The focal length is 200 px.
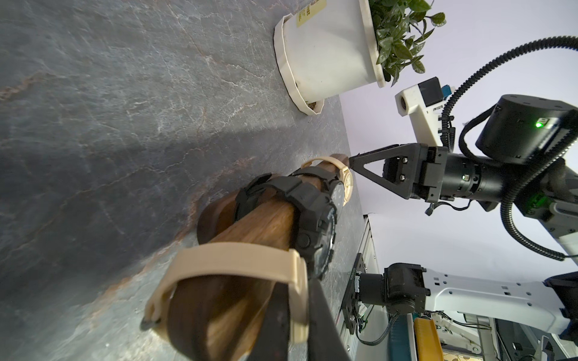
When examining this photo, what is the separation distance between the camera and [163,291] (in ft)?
0.26

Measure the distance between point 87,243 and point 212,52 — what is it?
0.19 m

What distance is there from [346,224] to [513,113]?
1.199ft

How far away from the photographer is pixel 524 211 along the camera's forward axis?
0.754ft

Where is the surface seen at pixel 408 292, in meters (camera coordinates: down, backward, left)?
(0.206, -0.391, -0.225)

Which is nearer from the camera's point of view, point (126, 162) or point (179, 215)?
point (126, 162)

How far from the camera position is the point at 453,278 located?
390 mm

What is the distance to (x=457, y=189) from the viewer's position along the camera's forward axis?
23.8 centimetres

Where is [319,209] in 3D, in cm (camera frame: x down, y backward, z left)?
(1.9, -13.4, -1.8)

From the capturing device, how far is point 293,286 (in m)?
0.08

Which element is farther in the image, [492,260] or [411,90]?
[492,260]

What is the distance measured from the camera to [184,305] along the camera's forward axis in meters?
0.08

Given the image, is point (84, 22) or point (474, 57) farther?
point (474, 57)

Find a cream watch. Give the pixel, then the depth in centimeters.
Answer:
(231,259), 8.1 centimeters

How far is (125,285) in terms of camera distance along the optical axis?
0.12 meters

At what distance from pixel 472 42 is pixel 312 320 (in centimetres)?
78.8

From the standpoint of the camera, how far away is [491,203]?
0.25m

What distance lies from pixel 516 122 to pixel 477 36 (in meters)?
0.53
